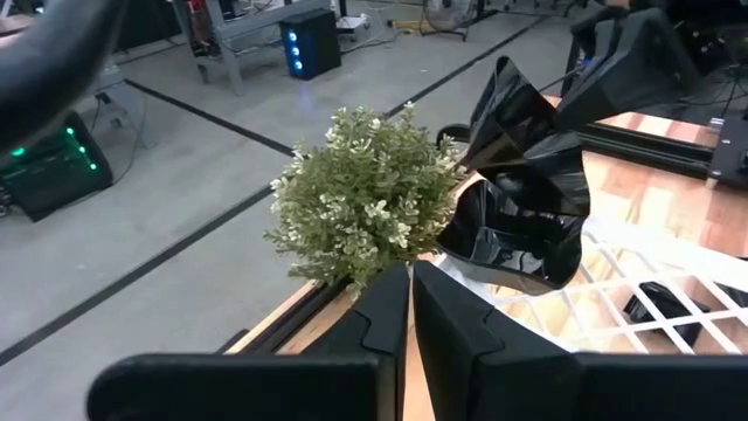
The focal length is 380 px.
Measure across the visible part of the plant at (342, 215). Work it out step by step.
True size ≈ 16.3 cm
Opposite edges: (296, 257), (430, 138)
Size in pixels = √((430 − 296)² + (257 − 138)²) = 179 px
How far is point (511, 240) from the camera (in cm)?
28.9
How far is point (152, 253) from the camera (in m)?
1.835
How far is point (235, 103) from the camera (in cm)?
315.6
